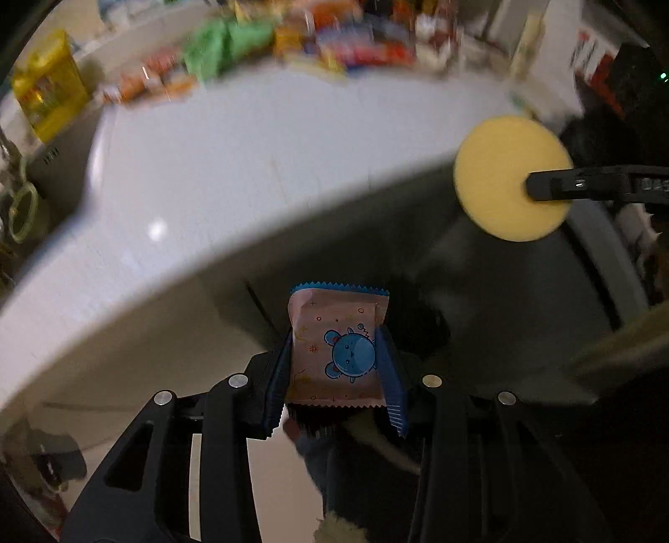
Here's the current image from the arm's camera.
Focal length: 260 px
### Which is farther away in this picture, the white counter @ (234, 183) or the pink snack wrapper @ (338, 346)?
the white counter

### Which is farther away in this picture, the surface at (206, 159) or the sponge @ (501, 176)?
the surface at (206, 159)

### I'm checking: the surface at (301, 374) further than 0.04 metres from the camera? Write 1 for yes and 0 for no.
1

